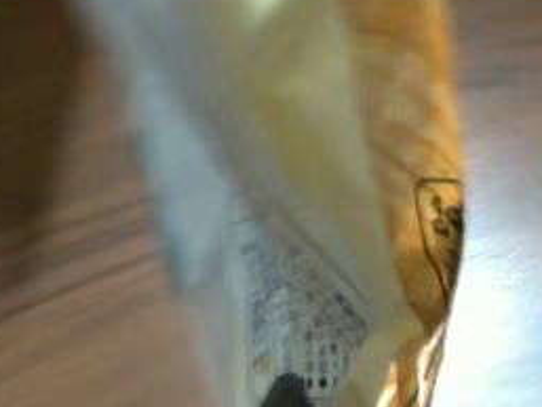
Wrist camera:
I need to know which of pixel (41, 102) and pixel (169, 391) is farther from the camera.
a) pixel (169, 391) b) pixel (41, 102)
Answer: a) pixel (169, 391)
I need to know which of pixel (85, 224) and pixel (492, 98) is farther from the camera.
a) pixel (492, 98) b) pixel (85, 224)
Answer: a) pixel (492, 98)
I need to know which of pixel (34, 180) and pixel (467, 382) is farther from the camera.
a) pixel (467, 382) b) pixel (34, 180)
Answer: a) pixel (467, 382)
What's the camera's distance to pixel (15, 340)?
a) 9.0 inches b) 13.3 inches
Answer: a) 9.0 inches
